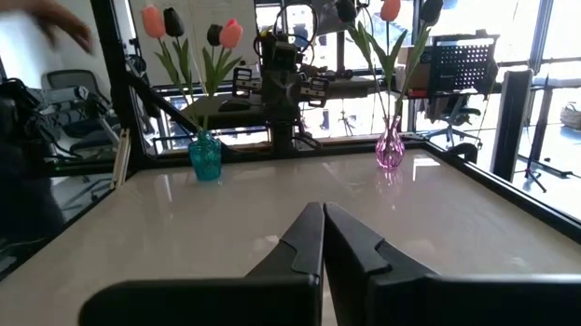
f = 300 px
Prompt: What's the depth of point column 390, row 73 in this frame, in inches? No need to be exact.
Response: Estimated at 22 inches.

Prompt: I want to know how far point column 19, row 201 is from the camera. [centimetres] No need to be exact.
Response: I'd estimate 67 centimetres.

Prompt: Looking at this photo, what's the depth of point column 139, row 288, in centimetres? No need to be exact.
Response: Close to 3 centimetres.

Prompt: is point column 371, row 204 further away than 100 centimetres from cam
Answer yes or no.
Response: no

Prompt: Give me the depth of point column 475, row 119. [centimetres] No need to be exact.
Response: 325 centimetres.

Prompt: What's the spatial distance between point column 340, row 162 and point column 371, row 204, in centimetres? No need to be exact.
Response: My estimate is 22 centimetres.

